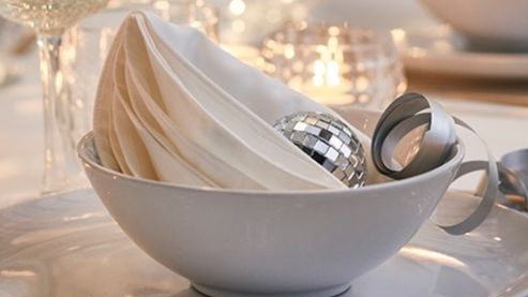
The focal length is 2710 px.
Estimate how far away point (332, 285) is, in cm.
109.8
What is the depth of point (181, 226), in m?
1.073
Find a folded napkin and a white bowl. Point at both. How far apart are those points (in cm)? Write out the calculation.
Folded napkin: pixel (197, 113), depth: about 111.3 cm
White bowl: pixel (270, 227), depth: about 106.5 cm
Gap across the image: about 5.1 cm
Depth gap = 111.3 - 106.5 = 4.8 cm
Distance = sqrt(gap across the image^2 + depth gap^2) = sqrt(5.1^2 + 4.8^2) = 7.0 cm
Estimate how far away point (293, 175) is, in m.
1.106
